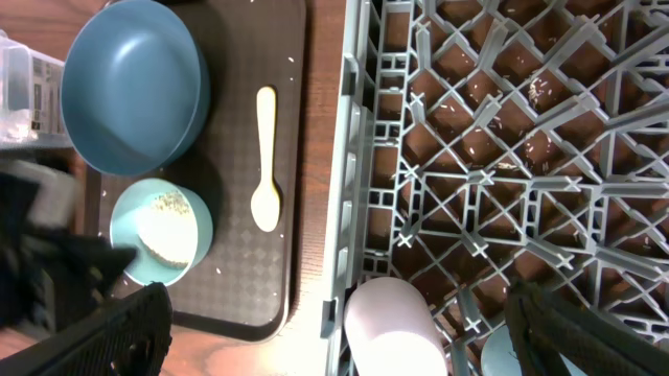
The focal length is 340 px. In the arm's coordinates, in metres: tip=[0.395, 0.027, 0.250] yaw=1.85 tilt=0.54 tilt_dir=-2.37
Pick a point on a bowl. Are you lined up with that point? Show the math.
Bowl: pixel (147, 271)
Spot straight below the gripper: (400, 233)
Gap right in the image ≈ -0.286 m
Gap up in the image ≈ -0.052 m
Image right, in the arm's axes = (cos(yaw), sin(yaw)) = (cos(1.85), sin(1.85)) = (-0.276, 0.961)
Image up, in the arm's axes = (-sin(yaw), cos(yaw)) = (-0.961, -0.276)
Move = gap right * image right + gap up * image up = -0.286 * (-0.276, 0.961) + (-0.052) * (-0.961, -0.276) = (0.129, -0.260) m
New position = tip + move = (0.395, 0.027) + (0.129, -0.260) = (0.524, -0.233) m
Distance to move = sqrt(0.129^2 + (-0.260)^2) = 0.290 m
Lined up (within 0.02 m)? 0.290 >= 0.02, so no
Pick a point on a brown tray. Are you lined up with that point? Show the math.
Brown tray: pixel (228, 297)
Spot straight below the gripper: (400, 233)
Gap right in the image ≈ -0.200 m
Gap up in the image ≈ -0.083 m
Image right, in the arm's axes = (cos(yaw), sin(yaw)) = (cos(1.85), sin(1.85)) = (-0.276, 0.961)
Image up, in the arm's axes = (-sin(yaw), cos(yaw)) = (-0.961, -0.276)
Move = gap right * image right + gap up * image up = -0.200 * (-0.276, 0.961) + (-0.083) * (-0.961, -0.276) = (0.135, -0.169) m
New position = tip + move = (0.395, 0.027) + (0.135, -0.169) = (0.530, -0.142) m
Distance to move = sqrt(0.135^2 + (-0.169)^2) = 0.216 m
Lined up (within 0.02 m)? 0.216 >= 0.02, so no
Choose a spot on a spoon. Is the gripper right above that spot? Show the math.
Spoon: pixel (266, 202)
Spot straight below the gripper: (400, 233)
Gap right in the image ≈ -0.148 m
Gap up in the image ≈ 0.029 m
Image right, in the arm's axes = (cos(yaw), sin(yaw)) = (cos(1.85), sin(1.85)) = (-0.276, 0.961)
Image up, in the arm's axes = (-sin(yaw), cos(yaw)) = (-0.961, -0.276)
Move = gap right * image right + gap up * image up = -0.148 * (-0.276, 0.961) + 0.029 * (-0.961, -0.276) = (0.013, -0.150) m
New position = tip + move = (0.395, 0.027) + (0.013, -0.150) = (0.408, -0.123) m
Distance to move = sqrt(0.013^2 + (-0.150)^2) = 0.151 m
Lined up (within 0.02 m)? 0.151 >= 0.02, so no
